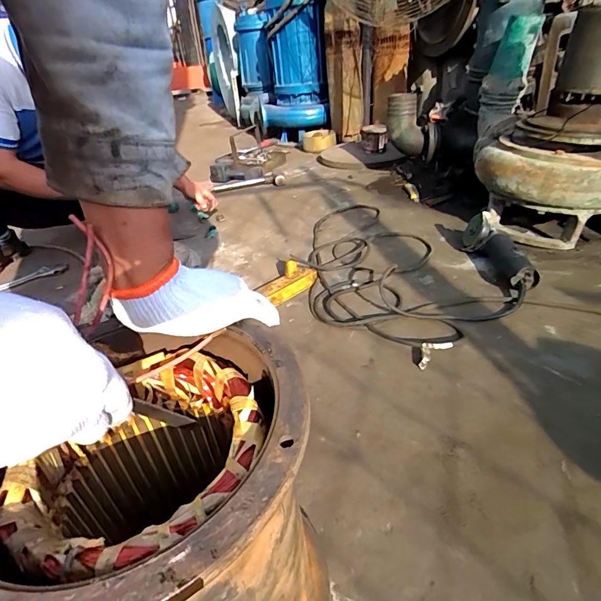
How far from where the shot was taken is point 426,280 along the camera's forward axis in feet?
3.374

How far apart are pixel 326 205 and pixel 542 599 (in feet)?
4.360

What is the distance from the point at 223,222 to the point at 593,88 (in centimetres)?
116.4

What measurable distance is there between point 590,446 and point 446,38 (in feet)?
6.180

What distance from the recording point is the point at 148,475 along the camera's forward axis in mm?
421

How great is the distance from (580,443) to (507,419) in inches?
3.85

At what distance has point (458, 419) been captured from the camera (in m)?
0.646

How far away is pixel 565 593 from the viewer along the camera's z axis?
431mm

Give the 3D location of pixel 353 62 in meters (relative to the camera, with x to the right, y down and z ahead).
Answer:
(0.278, -1.242, 2.069)

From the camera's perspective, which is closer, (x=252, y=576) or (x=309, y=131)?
(x=252, y=576)

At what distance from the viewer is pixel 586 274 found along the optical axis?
940 mm

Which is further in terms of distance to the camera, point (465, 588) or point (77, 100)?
point (465, 588)

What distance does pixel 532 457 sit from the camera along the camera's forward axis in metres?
0.572

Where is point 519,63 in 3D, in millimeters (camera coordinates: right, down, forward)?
(656, -711, 1187)

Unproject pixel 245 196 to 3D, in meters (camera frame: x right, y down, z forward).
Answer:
(-0.241, -0.453, 1.732)

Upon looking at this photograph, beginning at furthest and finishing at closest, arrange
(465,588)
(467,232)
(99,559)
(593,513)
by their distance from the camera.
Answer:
(467,232), (593,513), (465,588), (99,559)

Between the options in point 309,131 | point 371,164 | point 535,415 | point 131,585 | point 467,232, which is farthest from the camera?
point 309,131

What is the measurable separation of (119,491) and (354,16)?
7.262ft

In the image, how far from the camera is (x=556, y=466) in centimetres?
55.4

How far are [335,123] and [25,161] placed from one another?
1659 millimetres

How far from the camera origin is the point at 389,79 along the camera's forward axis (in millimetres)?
2019

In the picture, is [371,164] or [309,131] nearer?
[371,164]

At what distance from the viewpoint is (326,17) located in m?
2.050
